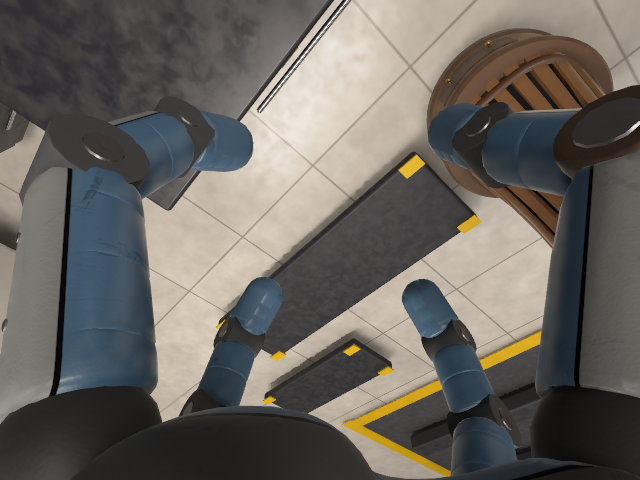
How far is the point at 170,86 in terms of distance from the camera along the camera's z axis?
651 mm

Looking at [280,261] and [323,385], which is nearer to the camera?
[280,261]

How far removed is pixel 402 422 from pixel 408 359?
0.917 meters

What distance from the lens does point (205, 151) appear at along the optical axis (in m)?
0.123

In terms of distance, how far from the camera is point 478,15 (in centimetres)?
131.8

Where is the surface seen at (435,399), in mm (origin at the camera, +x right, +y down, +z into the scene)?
(959, 1324, 2883)

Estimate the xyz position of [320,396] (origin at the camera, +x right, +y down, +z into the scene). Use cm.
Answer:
(0.4, 121.1, 268.7)

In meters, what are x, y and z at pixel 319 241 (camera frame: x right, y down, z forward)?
(-0.003, 0.008, 1.801)

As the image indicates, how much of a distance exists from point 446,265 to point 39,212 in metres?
2.145

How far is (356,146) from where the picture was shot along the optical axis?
1.638 metres

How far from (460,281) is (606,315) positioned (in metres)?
2.238

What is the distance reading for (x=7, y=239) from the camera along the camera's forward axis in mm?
2043

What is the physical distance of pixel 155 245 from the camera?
2.033m

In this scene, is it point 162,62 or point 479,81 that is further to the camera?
point 479,81

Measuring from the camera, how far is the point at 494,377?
267.1 cm

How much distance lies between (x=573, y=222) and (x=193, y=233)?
2055 mm

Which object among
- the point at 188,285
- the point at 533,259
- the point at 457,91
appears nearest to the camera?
the point at 457,91

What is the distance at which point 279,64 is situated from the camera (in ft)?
2.046

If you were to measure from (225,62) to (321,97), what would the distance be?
95.5cm

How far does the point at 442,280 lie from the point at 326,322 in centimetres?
75.9

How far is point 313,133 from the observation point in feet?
5.275

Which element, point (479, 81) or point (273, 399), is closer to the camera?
point (479, 81)

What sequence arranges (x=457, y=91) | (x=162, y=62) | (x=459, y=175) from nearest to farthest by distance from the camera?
1. (x=162, y=62)
2. (x=457, y=91)
3. (x=459, y=175)
